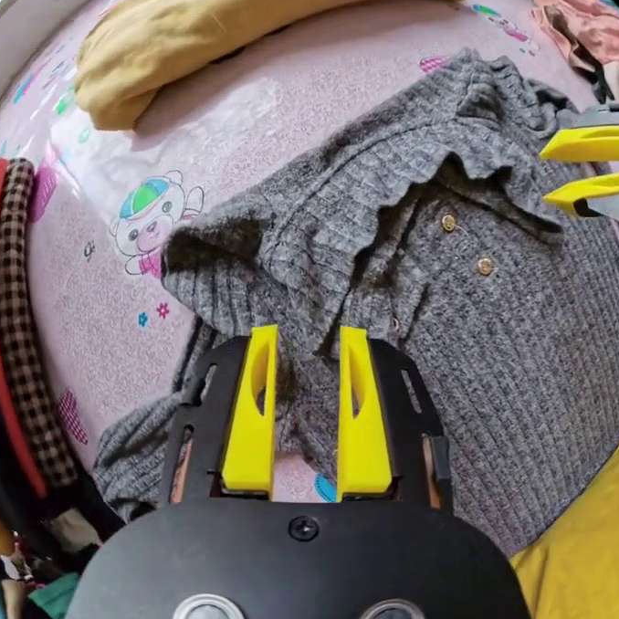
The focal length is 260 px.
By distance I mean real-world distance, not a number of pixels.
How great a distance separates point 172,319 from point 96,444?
0.218m

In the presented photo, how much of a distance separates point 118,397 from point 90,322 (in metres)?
0.095

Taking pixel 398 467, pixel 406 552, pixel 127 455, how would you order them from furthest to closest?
pixel 127 455
pixel 398 467
pixel 406 552

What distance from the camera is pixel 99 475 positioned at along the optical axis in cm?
19.7

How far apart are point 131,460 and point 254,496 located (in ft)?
0.858

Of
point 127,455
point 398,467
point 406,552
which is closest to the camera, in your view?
point 406,552

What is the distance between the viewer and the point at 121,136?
0.791 ft

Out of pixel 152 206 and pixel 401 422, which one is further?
pixel 152 206

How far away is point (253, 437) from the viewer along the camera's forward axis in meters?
0.070

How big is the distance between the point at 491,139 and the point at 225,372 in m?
0.282

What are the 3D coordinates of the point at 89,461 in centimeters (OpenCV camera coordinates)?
(-31.1, 20.7, 23.5)

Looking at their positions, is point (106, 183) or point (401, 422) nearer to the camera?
point (401, 422)

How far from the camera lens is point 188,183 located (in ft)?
0.762

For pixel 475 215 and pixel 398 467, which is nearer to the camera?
pixel 398 467

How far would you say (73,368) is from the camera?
237mm

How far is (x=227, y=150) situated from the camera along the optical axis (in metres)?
0.230

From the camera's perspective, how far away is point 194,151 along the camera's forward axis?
233mm

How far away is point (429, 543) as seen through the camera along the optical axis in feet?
0.125

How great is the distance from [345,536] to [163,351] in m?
0.242

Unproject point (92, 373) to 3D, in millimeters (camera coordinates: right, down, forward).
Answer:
(-261, 71, 234)

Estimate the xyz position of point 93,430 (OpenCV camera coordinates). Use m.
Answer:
(-0.279, 0.149, 0.233)

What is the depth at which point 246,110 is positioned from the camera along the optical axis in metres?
0.230

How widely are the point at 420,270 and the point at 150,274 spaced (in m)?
0.257
